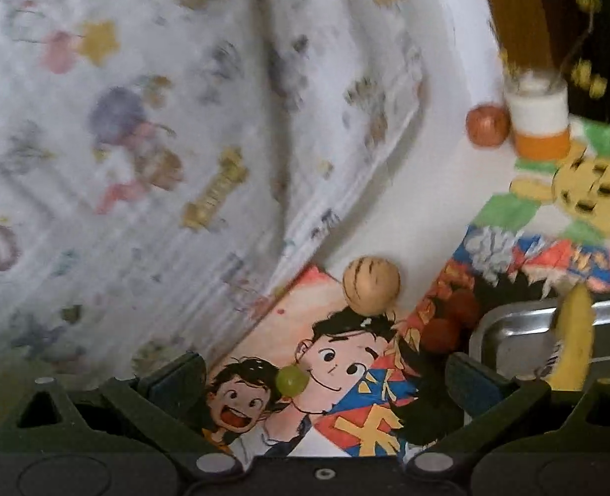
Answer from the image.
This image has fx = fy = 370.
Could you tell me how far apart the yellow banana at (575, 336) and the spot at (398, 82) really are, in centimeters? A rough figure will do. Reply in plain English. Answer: Best guess: 30 cm.
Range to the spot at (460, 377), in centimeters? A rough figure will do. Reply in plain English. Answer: Somewhere near 11 cm.
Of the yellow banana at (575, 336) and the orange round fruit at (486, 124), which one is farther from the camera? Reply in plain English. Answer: I'd go with the orange round fruit.
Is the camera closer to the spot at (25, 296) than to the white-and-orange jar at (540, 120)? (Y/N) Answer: Y.
